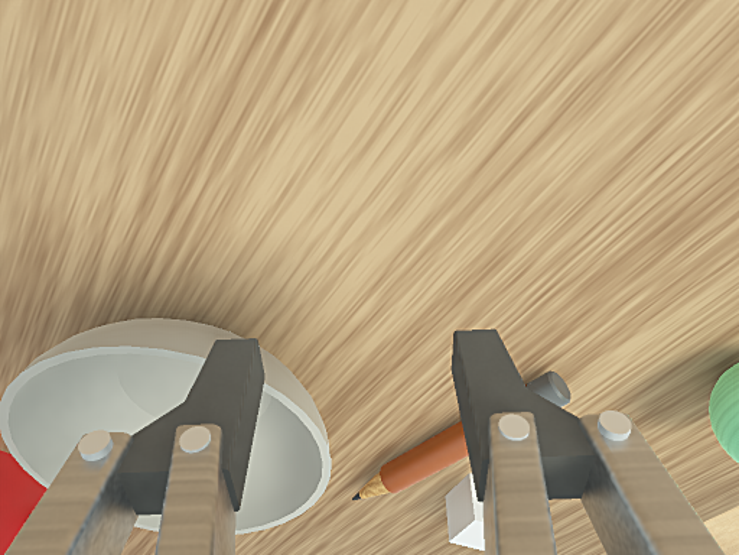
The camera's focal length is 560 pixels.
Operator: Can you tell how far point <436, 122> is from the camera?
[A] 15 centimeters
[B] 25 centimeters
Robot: A
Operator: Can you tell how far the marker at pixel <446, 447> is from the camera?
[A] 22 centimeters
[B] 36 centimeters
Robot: A
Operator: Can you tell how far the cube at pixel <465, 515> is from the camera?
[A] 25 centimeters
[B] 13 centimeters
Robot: A
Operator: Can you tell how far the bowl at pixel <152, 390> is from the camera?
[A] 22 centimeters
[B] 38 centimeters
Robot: A
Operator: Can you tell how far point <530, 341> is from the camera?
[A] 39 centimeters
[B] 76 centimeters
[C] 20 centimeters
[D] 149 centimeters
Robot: C
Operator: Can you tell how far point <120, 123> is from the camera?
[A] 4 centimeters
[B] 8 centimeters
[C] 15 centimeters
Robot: C
